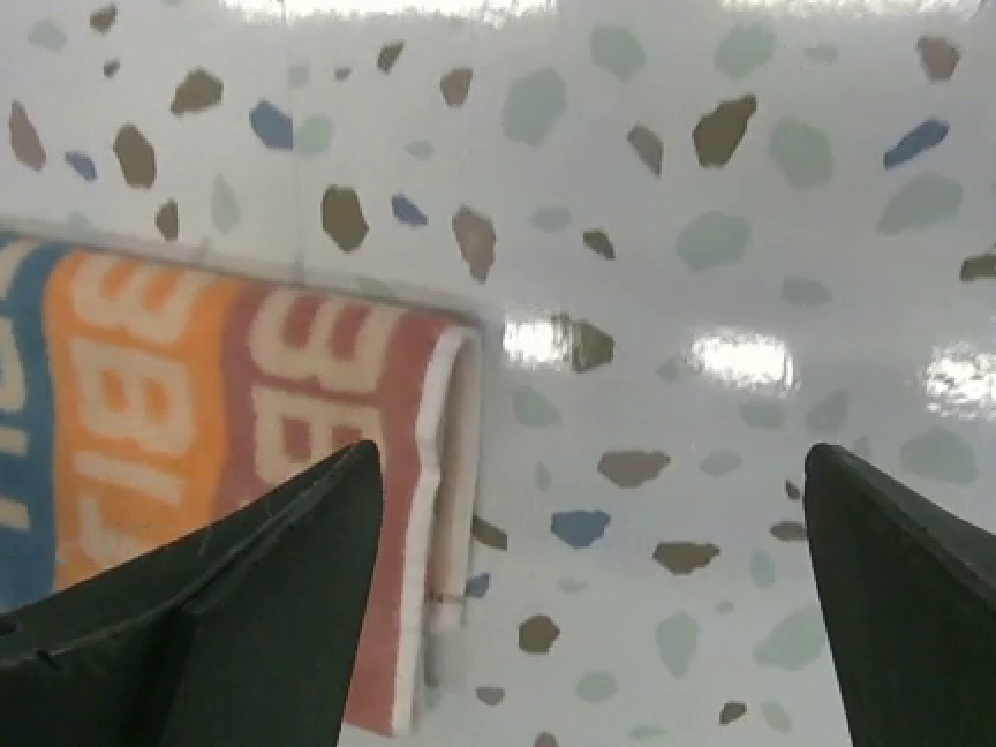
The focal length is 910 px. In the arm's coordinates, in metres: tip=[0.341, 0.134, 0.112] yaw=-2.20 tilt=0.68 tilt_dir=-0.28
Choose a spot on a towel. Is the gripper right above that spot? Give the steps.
Towel: pixel (61, 406)
Spot straight below the gripper: (694, 336)
Gap right in the image: about -0.196 m
Gap up in the image: about -0.030 m
Image right, in the arm's axes = (cos(yaw), sin(yaw)) = (cos(-2.20), sin(-2.20)) = (-0.589, -0.808)
Image up, in the arm's axes = (-sin(yaw), cos(yaw)) = (0.808, -0.589)
Move = gap right * image right + gap up * image up = -0.196 * (-0.589, -0.808) + (-0.030) * (0.808, -0.589) = (0.091, 0.176) m
New position = tip + move = (0.341, 0.134) + (0.091, 0.176) = (0.432, 0.310) m
Length of the move = sqrt(0.091^2 + 0.176^2) = 0.198 m
Lined up (within 0.02 m)? 0.198 >= 0.02, so no
